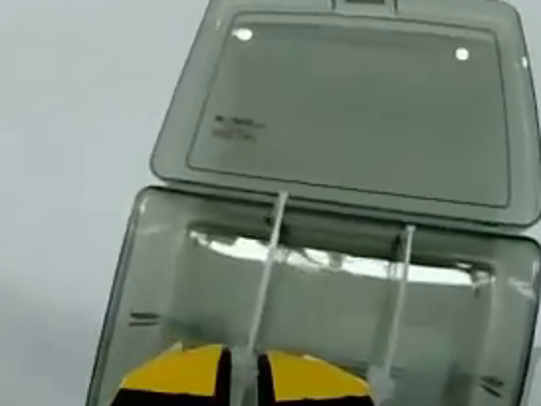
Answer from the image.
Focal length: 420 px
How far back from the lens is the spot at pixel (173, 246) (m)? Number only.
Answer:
0.199
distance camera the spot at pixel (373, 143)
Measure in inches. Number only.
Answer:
6.8
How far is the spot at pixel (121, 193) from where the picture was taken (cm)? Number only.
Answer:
22.0
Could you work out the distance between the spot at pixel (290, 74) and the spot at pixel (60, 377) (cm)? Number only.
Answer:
20.3
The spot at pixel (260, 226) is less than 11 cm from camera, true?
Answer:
No
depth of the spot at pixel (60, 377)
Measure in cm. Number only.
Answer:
19.9
